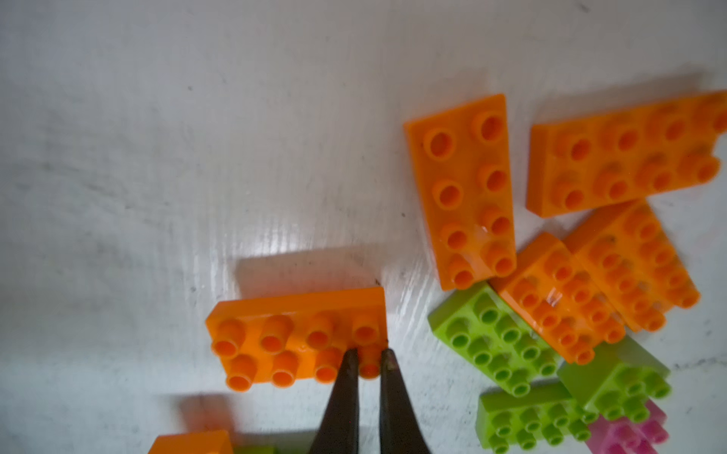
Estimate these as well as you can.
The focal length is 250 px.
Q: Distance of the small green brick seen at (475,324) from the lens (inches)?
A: 4.5 in
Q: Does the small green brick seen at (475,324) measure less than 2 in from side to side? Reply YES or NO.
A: YES
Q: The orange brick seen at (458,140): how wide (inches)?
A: 1.2 in
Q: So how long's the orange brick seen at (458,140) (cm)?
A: 6.1 cm
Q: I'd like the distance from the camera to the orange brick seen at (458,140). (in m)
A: 0.086 m
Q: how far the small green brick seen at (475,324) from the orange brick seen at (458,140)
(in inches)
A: 3.0 in
